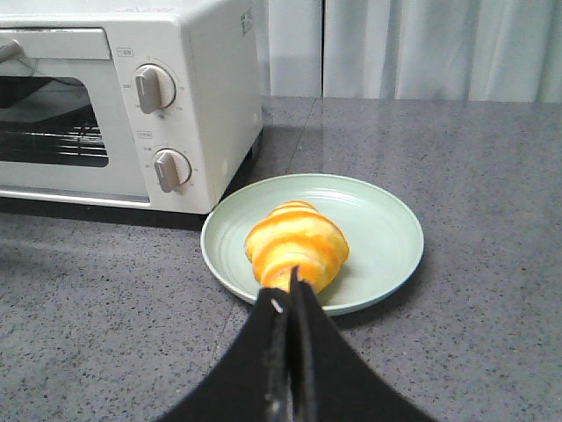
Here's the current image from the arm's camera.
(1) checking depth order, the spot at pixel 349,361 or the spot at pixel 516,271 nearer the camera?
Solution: the spot at pixel 349,361
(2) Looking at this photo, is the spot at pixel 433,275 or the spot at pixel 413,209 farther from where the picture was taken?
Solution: the spot at pixel 413,209
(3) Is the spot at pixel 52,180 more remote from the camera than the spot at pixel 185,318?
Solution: yes
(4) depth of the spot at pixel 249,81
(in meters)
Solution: roughly 0.499 m
